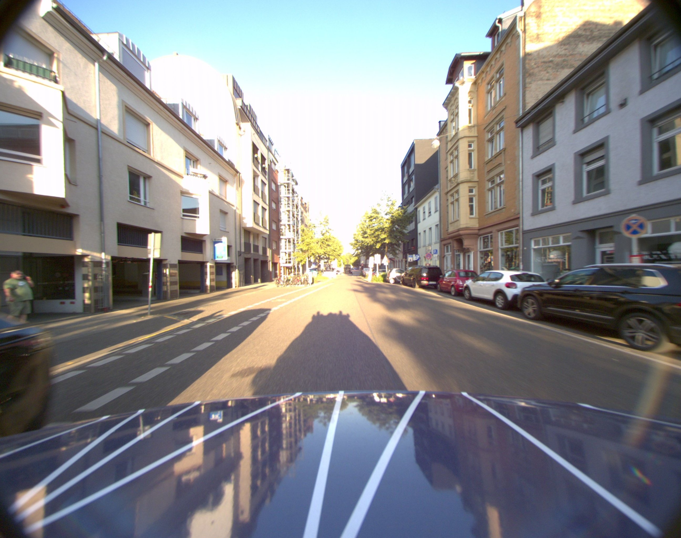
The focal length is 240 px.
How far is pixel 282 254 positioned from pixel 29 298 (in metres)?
28.5

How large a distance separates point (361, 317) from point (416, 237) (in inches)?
1123

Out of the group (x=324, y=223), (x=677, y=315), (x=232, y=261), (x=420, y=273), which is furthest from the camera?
(x=324, y=223)

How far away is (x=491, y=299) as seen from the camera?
943cm

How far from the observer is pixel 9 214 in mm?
8103

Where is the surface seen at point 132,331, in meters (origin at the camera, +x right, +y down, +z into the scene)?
(-6.45, 1.84, 7.35)

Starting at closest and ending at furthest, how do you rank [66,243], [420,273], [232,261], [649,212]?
[649,212], [66,243], [420,273], [232,261]

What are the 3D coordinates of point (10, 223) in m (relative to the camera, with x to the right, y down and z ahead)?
(-11.22, -1.63, 8.09)

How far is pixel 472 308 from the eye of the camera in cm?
979

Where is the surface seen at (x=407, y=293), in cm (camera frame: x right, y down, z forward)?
(423, 140, 1549)

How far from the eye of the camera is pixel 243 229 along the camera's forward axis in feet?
76.1

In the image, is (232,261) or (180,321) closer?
(180,321)

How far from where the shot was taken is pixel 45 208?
793 centimetres

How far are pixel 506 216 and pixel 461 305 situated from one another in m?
8.15

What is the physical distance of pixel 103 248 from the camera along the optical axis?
968 centimetres

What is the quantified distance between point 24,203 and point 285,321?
8.80 m

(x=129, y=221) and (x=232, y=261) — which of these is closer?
(x=129, y=221)

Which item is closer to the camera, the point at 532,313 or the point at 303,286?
the point at 532,313

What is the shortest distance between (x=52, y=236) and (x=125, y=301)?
4664 millimetres

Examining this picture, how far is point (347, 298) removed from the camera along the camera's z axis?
13.4 meters

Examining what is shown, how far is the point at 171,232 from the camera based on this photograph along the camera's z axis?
44.7 ft

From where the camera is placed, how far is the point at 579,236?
1033 centimetres

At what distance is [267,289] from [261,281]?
739 centimetres
